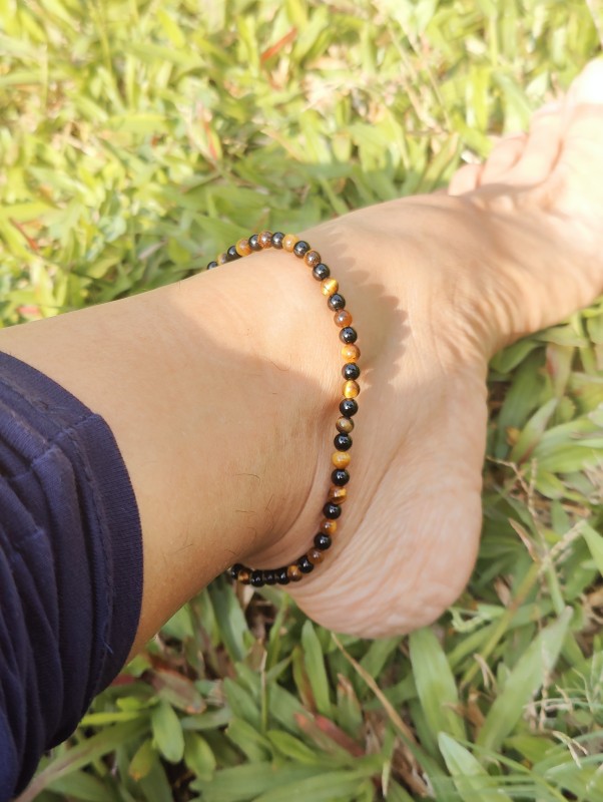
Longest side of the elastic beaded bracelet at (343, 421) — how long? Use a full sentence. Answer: End to end, the elastic beaded bracelet at (343, 421) spans about 0.080 m.
